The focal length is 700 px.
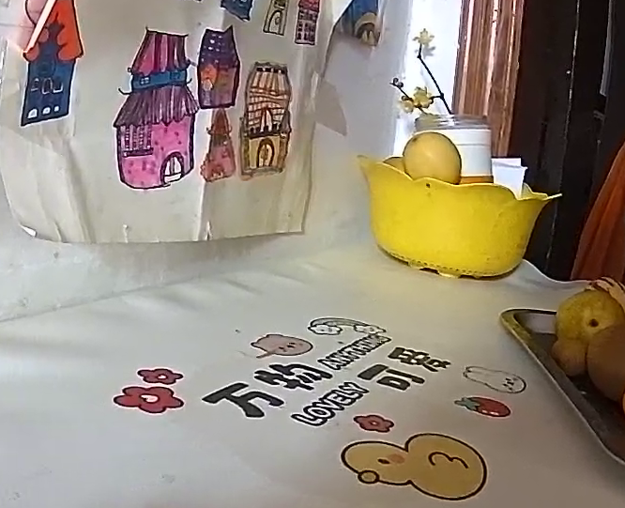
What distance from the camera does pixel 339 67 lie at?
71.9cm

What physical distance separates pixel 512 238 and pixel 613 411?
325mm

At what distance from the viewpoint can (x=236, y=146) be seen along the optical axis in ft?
1.851

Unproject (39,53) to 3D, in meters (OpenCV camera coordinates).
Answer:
(-0.155, -0.124, 0.379)

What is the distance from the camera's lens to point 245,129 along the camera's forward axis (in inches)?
22.69

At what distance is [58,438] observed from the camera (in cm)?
25.9

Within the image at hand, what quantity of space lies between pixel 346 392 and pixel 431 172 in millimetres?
347

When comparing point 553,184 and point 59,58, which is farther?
point 553,184

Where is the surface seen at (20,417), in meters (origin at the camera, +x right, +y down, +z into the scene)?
(-0.123, 0.066, 0.270)

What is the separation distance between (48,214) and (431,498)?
0.264 m

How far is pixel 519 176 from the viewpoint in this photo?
29.78 inches

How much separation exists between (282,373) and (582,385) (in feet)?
0.674

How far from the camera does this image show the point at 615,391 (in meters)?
0.396

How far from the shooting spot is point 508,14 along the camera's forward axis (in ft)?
2.632

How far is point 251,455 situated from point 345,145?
0.529m

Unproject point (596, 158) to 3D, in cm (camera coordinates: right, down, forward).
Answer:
(47.4, -17.4, 109.7)

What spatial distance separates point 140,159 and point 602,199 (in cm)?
90.4

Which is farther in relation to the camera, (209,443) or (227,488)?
(209,443)

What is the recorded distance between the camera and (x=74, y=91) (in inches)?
16.13

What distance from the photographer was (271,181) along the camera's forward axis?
627mm

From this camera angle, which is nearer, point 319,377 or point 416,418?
point 416,418

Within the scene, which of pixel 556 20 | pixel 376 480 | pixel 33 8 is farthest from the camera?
pixel 556 20

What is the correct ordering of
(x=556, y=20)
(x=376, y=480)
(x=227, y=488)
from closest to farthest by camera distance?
1. (x=227, y=488)
2. (x=376, y=480)
3. (x=556, y=20)
